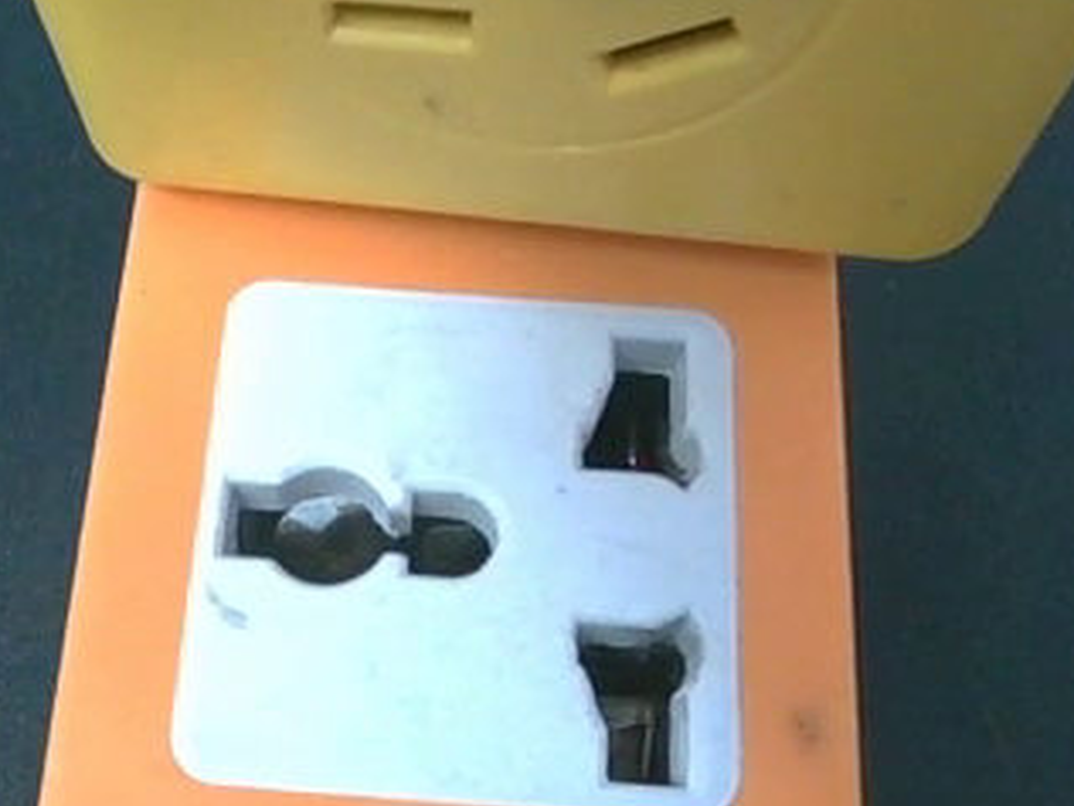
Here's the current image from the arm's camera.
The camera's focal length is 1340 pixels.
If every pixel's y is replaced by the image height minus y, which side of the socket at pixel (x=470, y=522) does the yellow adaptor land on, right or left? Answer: right
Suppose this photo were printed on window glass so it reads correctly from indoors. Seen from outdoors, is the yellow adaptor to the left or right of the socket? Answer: left
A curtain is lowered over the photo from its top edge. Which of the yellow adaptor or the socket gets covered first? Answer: the yellow adaptor
